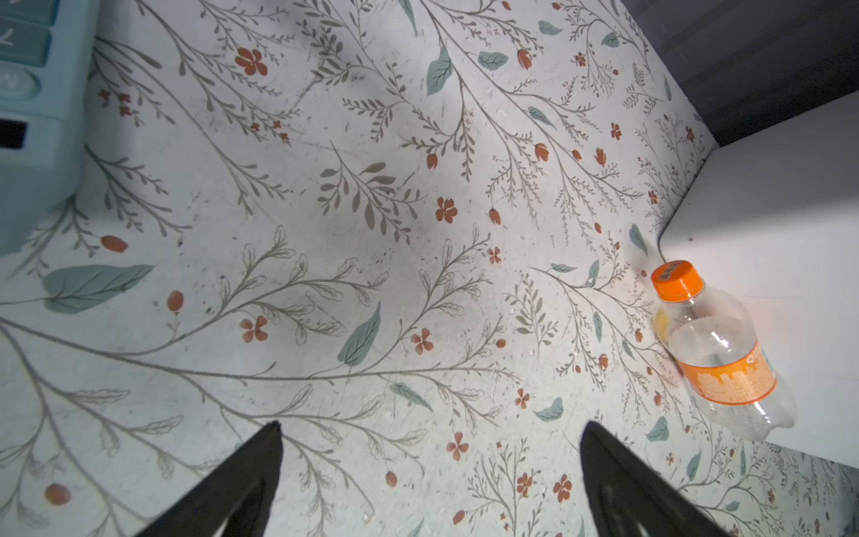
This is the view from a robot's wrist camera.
The object referred to as the orange-capped bottle at [705, 329] is roughly 16.2cm long.
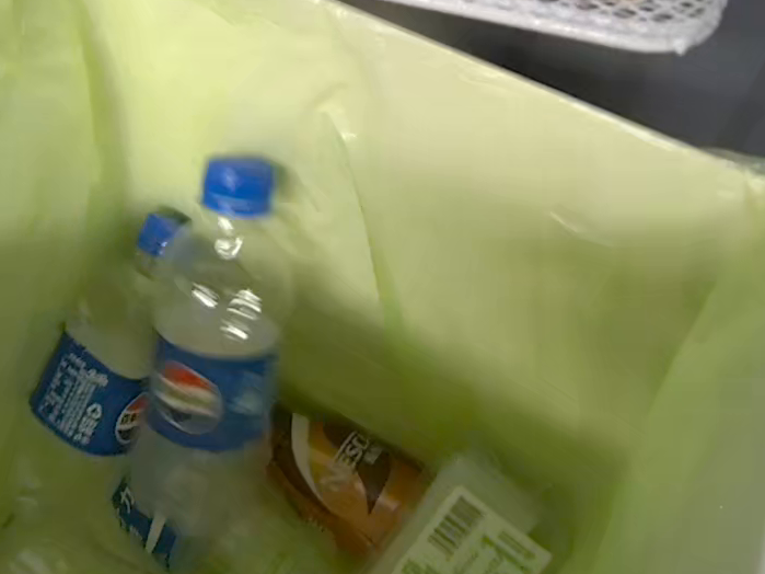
The object referred to as the blue-labelled bottle at [224, 286] is roughly 20.9cm long.
